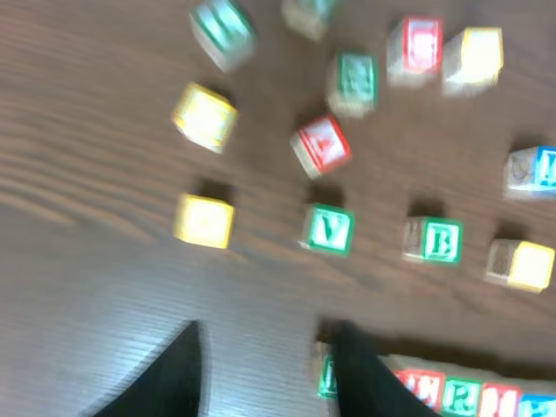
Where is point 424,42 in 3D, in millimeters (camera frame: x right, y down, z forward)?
(109, -124, 284)

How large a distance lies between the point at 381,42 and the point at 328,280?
200mm

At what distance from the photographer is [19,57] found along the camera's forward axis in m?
0.271

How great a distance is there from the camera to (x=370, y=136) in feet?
1.009

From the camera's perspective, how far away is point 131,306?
0.275 metres

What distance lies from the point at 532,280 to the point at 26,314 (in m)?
0.377

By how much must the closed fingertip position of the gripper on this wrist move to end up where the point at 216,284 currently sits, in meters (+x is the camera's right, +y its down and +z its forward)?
(-0.043, 0.024, 0.190)

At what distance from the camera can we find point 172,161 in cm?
28.4

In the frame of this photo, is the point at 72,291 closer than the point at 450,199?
Yes

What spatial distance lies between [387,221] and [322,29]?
164 millimetres

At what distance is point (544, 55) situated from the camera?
33.4 centimetres

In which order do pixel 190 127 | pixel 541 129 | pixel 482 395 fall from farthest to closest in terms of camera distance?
pixel 541 129 > pixel 482 395 > pixel 190 127

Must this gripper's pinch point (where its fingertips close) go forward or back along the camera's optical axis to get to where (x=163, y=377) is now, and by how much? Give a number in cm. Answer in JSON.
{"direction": "back", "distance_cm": 2.7}

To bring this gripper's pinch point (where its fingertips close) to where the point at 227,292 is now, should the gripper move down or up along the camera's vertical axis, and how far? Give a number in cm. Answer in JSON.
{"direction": "down", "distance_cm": 3.0}

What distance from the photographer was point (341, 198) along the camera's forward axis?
302mm

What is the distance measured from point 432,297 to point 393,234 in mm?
61

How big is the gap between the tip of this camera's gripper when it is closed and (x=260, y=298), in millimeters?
197

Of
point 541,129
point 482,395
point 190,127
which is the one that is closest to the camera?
point 190,127

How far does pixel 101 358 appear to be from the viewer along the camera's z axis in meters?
0.270

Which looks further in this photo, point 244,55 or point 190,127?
point 244,55

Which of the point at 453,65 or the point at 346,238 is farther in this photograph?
the point at 453,65

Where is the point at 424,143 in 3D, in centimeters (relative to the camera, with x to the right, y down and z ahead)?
(12.0, -5.4, 31.4)

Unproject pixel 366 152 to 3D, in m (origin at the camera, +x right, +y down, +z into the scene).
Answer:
(0.071, -0.045, 0.306)

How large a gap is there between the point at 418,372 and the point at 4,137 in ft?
1.143

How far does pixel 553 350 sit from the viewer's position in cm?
32.2

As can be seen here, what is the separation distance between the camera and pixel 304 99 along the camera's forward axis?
0.301 metres

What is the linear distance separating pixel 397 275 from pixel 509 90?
0.186 metres
